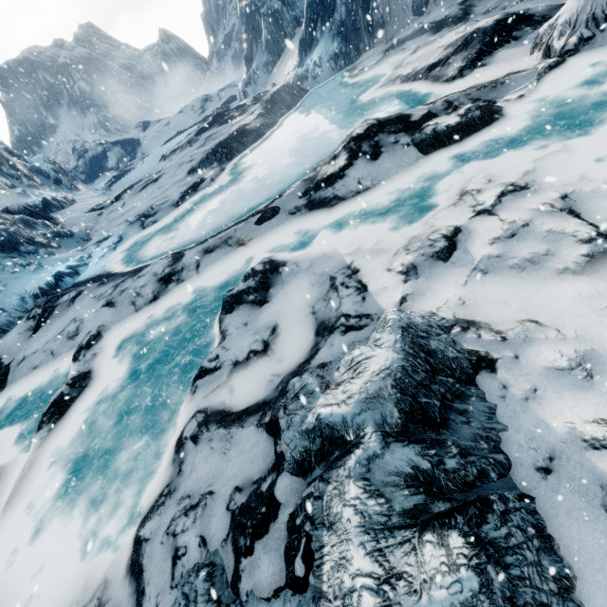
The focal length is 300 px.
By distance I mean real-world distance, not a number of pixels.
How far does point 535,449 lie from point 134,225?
17.9 meters

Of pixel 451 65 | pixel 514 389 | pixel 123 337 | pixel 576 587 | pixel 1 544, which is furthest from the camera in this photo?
pixel 451 65

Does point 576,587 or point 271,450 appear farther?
point 271,450

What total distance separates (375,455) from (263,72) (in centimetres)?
4092

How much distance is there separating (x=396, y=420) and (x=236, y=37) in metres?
95.0

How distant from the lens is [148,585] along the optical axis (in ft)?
10.2

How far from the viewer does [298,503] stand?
2.77 meters

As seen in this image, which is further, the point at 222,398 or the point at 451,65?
the point at 451,65

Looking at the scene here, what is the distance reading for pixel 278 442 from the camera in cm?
339

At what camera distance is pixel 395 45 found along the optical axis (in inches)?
703

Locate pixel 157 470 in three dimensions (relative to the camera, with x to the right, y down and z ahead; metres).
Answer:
(-2.24, 2.57, 4.67)

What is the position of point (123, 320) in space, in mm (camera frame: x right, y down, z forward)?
(-5071, 468, 8562)

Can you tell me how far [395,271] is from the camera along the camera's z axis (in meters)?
4.95

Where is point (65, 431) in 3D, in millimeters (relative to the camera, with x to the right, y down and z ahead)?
(-4923, 2643, 6289)

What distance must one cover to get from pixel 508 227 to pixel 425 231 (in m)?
1.29

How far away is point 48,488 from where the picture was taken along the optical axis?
547 cm

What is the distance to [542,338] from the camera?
3.27 m

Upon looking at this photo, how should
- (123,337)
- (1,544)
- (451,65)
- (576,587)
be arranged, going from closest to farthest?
(576,587) → (1,544) → (123,337) → (451,65)

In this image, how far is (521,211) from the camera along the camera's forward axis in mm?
4574

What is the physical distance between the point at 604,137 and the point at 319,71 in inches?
896

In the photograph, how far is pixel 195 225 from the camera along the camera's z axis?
1273 centimetres

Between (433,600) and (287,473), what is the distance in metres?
1.63

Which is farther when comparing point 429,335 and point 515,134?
point 515,134
